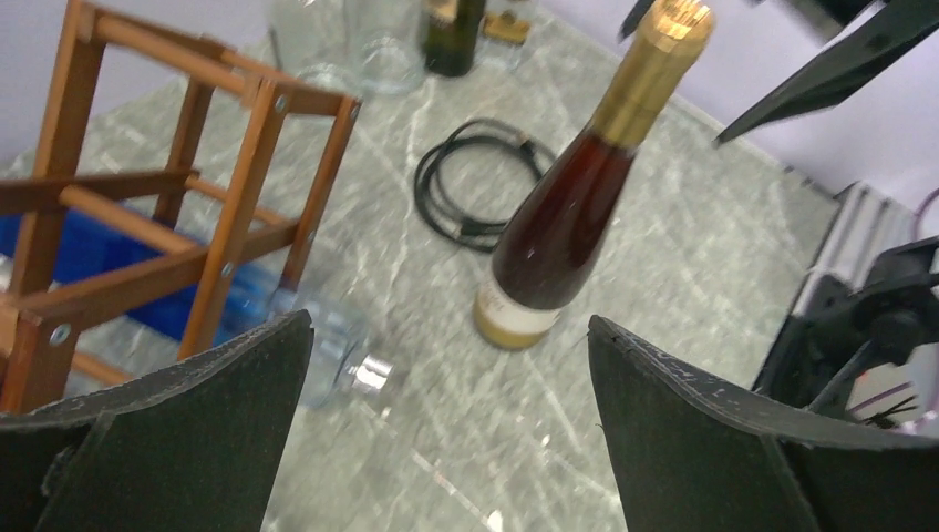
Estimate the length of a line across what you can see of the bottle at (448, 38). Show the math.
Physical span: about 6.8 cm
Opposite edges: (421, 38), (476, 38)
Apparent span = 476 - 421 = 55 px
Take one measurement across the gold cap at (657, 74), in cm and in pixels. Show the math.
Physical span: about 2.6 cm
Opposite edges: (625, 57), (677, 84)
Apparent span = sqrt((677 - 625)^2 + (84 - 57)^2) = 59 px
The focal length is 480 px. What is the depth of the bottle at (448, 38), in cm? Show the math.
Depth = focal length * physical span / apparent span = 480 * 6.8 / 55 = 59.3 cm
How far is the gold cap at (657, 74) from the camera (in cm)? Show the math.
Depth = focal length * physical span / apparent span = 480 * 2.6 / 59 = 21.2 cm
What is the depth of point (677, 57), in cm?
20.0
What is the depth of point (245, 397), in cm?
10.5
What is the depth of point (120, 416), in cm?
6.9
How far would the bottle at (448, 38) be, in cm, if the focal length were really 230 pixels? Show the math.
Depth = focal length * physical span / apparent span = 230 * 6.8 / 55 = 28.4 cm
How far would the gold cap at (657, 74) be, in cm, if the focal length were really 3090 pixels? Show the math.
Depth = focal length * physical span / apparent span = 3090 * 2.6 / 59 = 136.2 cm
